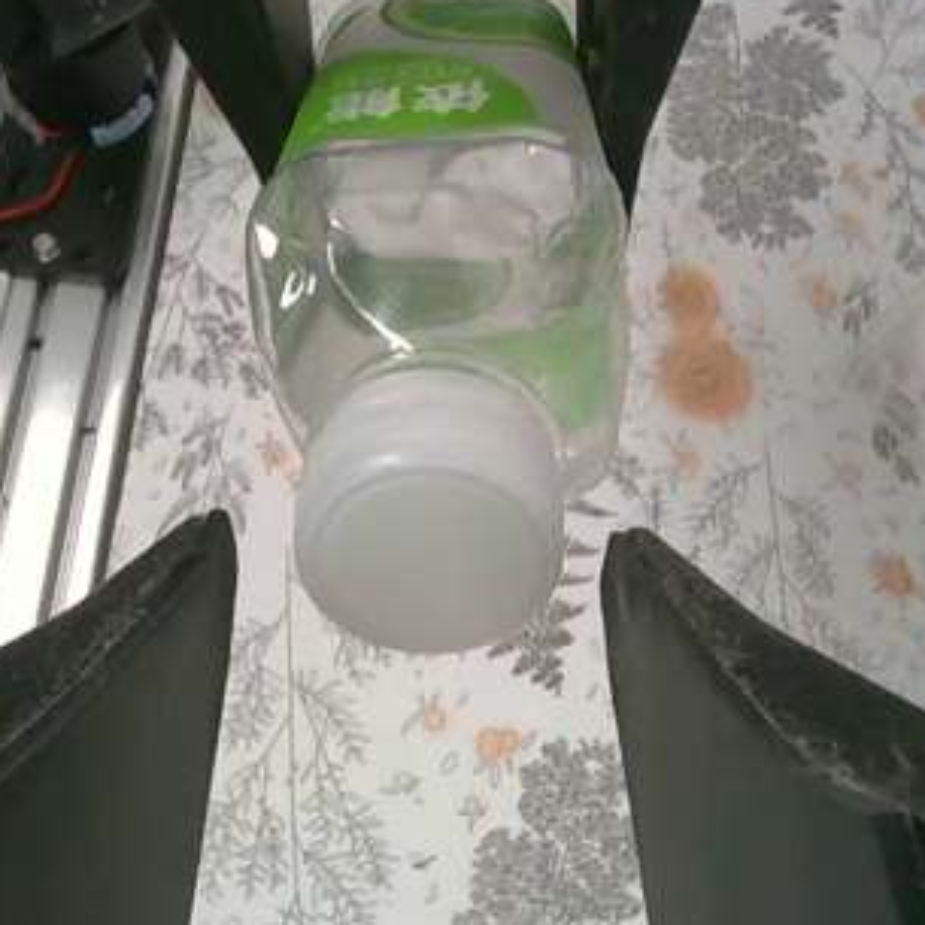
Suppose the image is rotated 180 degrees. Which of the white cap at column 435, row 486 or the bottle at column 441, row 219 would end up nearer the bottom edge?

The bottle.

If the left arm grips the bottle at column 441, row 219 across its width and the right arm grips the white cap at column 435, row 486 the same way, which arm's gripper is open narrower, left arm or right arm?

Right arm.

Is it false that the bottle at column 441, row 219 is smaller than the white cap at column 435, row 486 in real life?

Yes.

